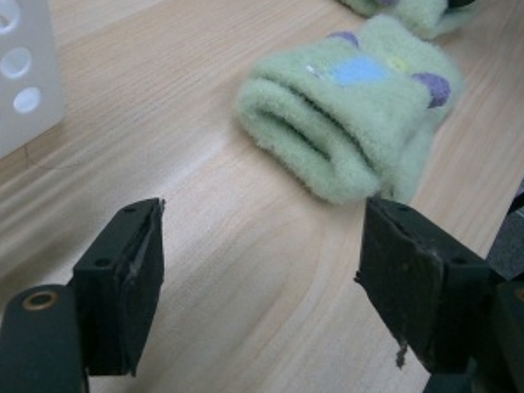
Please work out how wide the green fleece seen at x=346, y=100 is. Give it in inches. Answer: 3.1 inches.
